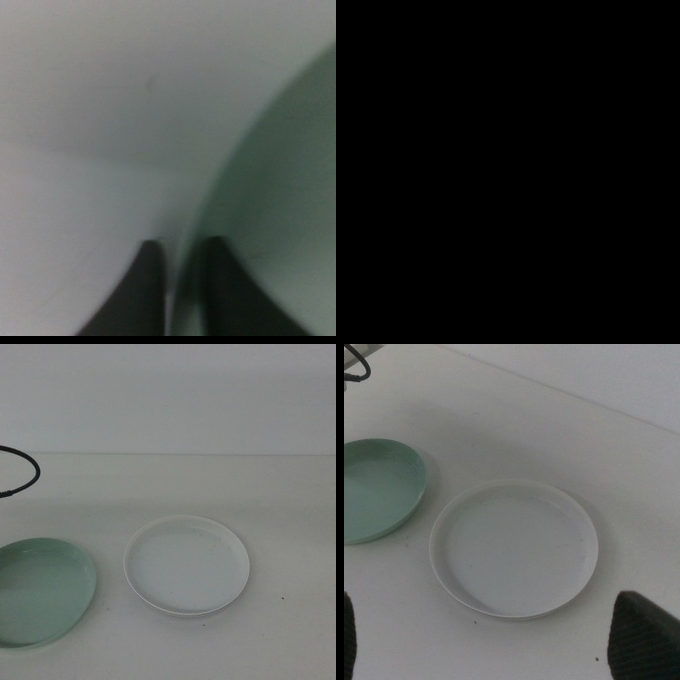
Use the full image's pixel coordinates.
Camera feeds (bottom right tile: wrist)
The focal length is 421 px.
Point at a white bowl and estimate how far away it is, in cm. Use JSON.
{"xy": [515, 546], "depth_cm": 48.9}
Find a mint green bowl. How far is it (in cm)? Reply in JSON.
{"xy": [363, 489], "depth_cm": 58.4}
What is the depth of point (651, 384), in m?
0.56
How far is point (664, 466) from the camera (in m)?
0.56
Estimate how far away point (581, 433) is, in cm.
62.0
